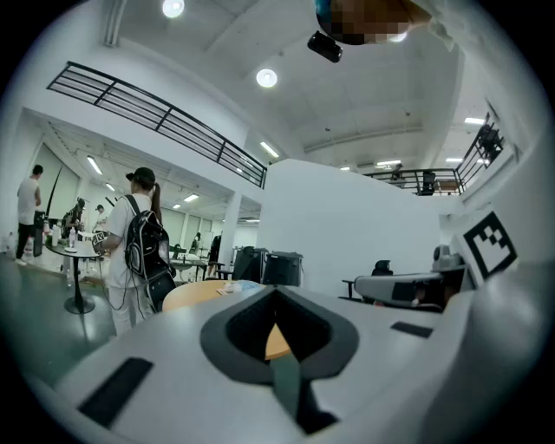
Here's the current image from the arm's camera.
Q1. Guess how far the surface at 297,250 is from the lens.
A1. roughly 2.63 m

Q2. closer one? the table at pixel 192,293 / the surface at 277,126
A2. the table at pixel 192,293

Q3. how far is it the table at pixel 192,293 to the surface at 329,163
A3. roughly 7.59 m

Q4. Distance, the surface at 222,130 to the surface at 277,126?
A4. roughly 2.40 m

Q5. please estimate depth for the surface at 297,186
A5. roughly 3.04 m

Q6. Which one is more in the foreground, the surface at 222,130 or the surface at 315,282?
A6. the surface at 315,282

